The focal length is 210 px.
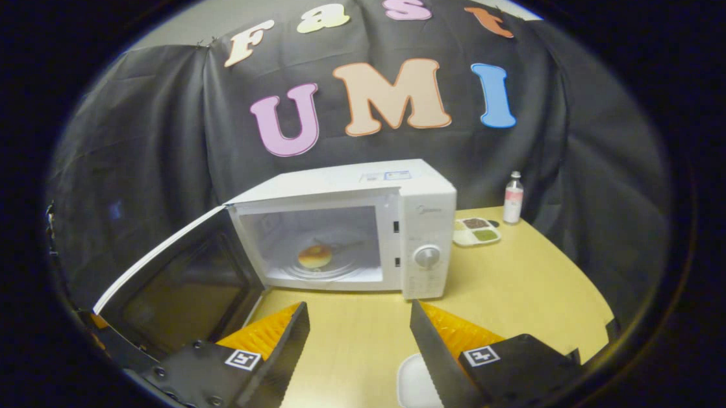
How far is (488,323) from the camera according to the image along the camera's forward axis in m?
0.263

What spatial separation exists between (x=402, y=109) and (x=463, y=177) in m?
0.354

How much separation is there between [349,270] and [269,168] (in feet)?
1.930

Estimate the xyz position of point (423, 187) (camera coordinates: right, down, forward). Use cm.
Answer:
(8.9, -2.8, 29.8)

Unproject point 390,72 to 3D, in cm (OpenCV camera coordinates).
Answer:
(10.0, -53.0, 58.5)

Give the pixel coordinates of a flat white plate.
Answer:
(416,385)

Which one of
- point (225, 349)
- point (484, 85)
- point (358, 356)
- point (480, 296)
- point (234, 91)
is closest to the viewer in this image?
point (225, 349)

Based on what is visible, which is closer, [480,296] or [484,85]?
[480,296]

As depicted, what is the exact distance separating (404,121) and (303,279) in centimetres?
63.3

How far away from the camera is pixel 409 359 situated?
9.13 inches

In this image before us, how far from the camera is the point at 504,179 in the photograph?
2.208ft

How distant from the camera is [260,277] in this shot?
0.423 m

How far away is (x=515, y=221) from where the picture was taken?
1.837 feet

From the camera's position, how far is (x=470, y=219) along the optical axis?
651mm

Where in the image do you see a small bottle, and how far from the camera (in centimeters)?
(513, 206), 54.8 centimeters

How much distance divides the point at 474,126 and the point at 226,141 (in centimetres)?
98.4

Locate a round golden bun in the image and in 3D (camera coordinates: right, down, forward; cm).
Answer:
[315, 256], at (-11.4, 14.1, 46.8)

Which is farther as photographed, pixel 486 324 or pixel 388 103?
pixel 388 103

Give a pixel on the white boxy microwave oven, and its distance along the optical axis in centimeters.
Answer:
[357, 233], 57.9 centimeters

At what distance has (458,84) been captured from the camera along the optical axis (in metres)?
0.568

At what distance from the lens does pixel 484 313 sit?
0.290 m
